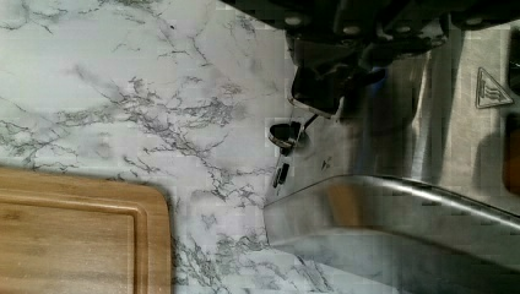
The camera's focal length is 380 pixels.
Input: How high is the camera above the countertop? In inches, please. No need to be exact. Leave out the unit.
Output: 13
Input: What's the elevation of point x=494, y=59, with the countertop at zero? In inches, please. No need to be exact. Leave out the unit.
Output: 7
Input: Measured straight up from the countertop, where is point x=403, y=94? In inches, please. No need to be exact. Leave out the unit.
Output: 7
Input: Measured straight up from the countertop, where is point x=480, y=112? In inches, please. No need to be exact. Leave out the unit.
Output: 7
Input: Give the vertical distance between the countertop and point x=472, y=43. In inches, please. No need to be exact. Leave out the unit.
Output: 7
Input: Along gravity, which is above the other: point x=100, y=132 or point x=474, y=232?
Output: point x=474, y=232
